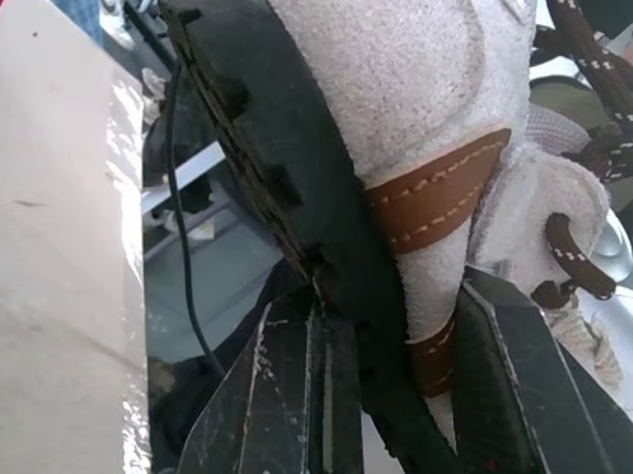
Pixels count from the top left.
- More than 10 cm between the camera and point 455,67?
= Nope.
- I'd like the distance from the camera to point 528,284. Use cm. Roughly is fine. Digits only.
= 12
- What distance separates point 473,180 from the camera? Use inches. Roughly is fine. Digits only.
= 3
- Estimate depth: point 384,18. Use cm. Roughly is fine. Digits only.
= 8
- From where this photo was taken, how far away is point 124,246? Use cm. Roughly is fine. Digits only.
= 48
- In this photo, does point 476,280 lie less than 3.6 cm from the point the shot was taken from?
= Nope.
